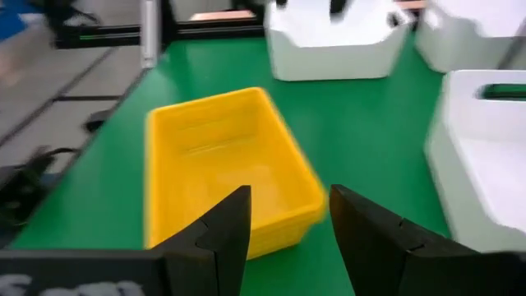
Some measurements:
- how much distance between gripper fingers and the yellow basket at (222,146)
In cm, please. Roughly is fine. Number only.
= 20
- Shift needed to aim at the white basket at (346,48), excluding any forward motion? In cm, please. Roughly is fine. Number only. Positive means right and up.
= [10, 6]
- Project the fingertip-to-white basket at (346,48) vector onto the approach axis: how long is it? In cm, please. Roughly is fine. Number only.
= 28
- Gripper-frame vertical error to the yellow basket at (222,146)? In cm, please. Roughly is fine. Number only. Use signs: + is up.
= -5
